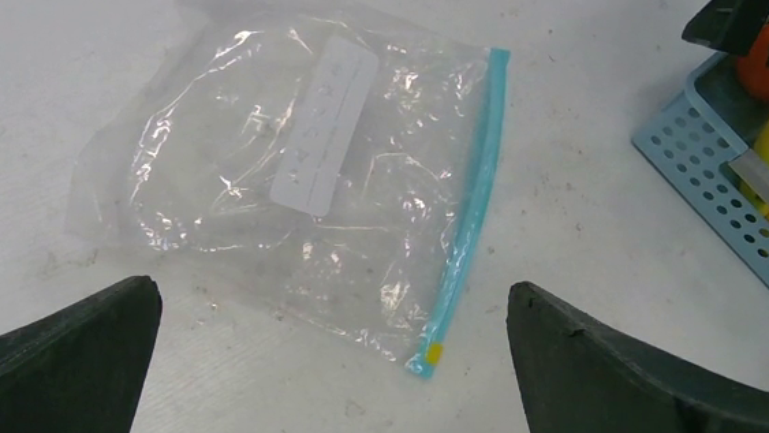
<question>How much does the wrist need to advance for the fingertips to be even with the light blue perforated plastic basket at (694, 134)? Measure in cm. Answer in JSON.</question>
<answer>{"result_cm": 24.5}</answer>
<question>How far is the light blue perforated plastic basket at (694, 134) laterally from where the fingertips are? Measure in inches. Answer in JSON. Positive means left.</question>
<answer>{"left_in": -10.0}</answer>
